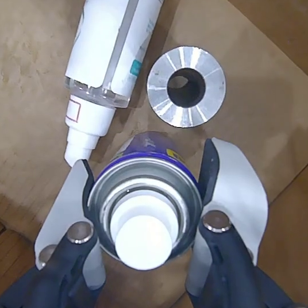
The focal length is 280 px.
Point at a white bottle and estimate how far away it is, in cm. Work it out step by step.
Pixel: (120, 17)
Edge pixels: (78, 25), (147, 48)
Size in pixels = √((147 − 78)² + (48 − 25)²) = 73 px
True size ≈ 3.7 cm
Depth = focal length × true size ÷ size in pixels = 280 × 3.7 ÷ 73 = 14.2 cm
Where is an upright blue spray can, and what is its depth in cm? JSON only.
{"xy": [141, 204], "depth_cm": 8.8}
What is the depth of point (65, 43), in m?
0.175
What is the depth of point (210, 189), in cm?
10.0
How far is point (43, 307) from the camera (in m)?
0.065
